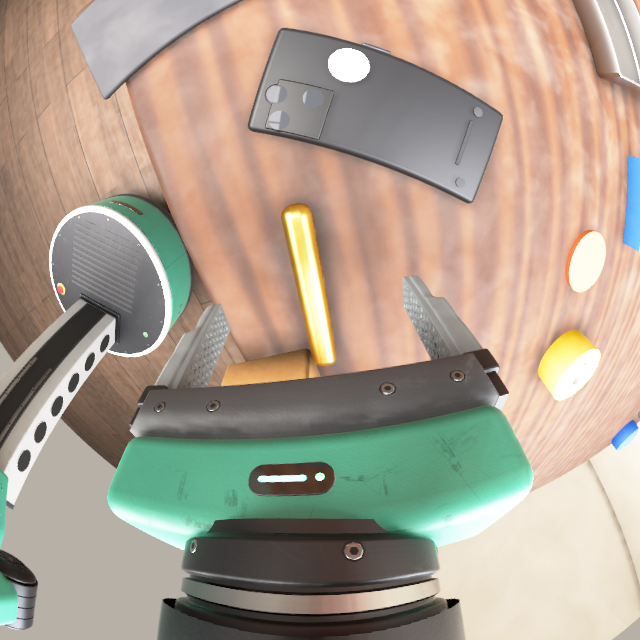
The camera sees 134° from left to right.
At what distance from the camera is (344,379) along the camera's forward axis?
0.077 meters

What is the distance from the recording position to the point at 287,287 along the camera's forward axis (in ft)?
0.649

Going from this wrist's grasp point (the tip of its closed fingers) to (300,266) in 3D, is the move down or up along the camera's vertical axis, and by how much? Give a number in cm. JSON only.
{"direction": "up", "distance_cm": 2.4}

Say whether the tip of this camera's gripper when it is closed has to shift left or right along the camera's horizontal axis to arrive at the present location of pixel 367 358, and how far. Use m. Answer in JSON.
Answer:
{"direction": "right", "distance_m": 0.046}

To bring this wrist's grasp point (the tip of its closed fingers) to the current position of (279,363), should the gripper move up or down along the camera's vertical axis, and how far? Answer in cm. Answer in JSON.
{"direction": "down", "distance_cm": 4.5}

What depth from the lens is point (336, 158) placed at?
0.489 ft

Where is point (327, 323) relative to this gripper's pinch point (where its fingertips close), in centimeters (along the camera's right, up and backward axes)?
(1.0, -1.3, -3.4)

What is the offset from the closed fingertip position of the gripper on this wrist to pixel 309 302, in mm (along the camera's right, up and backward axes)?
(-2, 2, -22)

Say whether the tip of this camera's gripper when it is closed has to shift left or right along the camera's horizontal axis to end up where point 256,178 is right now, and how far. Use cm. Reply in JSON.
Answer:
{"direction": "left", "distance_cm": 3.5}

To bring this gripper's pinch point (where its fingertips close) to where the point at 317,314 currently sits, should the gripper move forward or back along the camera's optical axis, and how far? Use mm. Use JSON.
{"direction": "forward", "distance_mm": 27}

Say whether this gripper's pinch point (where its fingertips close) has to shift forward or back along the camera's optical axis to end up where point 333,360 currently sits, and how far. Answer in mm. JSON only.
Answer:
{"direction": "forward", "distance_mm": 53}

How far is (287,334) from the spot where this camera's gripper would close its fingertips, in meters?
0.064

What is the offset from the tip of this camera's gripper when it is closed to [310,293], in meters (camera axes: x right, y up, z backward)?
(-0.001, 0.008, -0.018)

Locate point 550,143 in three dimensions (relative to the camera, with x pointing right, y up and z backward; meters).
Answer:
(0.180, 0.138, -0.127)

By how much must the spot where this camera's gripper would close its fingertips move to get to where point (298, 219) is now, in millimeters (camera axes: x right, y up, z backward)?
(-8, 50, 9)

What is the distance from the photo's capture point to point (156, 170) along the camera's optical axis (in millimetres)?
147

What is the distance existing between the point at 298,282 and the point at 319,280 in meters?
0.014

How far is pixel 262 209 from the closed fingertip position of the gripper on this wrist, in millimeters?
70

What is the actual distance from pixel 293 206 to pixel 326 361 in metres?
0.120
